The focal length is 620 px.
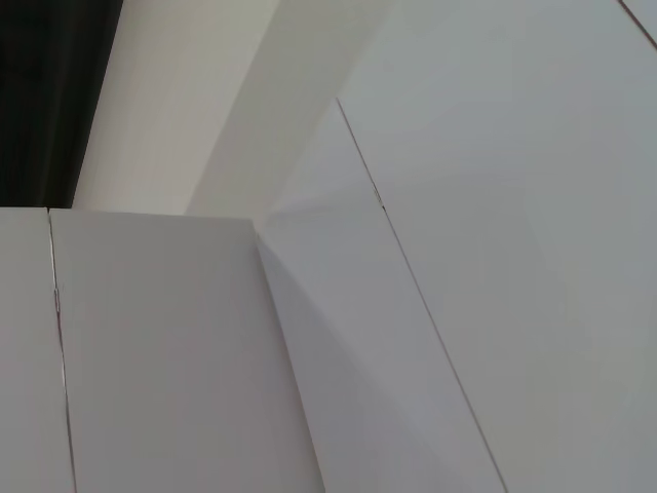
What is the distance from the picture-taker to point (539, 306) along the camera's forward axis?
0.716 metres

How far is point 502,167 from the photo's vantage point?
2.559ft

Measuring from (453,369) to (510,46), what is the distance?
1.374ft

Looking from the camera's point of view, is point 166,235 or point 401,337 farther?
point 166,235

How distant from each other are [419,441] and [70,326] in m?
0.582

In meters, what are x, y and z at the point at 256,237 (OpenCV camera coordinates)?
(-0.172, -0.022, 1.348)

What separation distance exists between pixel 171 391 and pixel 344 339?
11.48 inches

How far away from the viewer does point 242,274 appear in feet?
4.103

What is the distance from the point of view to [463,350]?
80.8 cm

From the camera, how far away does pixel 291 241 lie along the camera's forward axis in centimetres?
123.4

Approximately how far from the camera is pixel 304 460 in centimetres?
102.8

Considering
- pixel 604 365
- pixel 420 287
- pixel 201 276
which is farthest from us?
pixel 201 276

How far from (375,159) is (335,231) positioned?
157 millimetres

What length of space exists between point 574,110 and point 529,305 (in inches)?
8.92

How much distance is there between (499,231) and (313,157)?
50.7 cm

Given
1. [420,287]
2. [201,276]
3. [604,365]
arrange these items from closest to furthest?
[604,365]
[420,287]
[201,276]

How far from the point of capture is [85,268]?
1.101 m

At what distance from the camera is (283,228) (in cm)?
126.6

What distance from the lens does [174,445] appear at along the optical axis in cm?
94.5

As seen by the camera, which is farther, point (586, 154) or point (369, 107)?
point (369, 107)

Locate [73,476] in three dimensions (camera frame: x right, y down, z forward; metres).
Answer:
(-0.356, 0.310, 0.853)

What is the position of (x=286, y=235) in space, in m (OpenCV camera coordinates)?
(-0.098, -0.025, 1.254)

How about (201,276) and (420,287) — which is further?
(201,276)
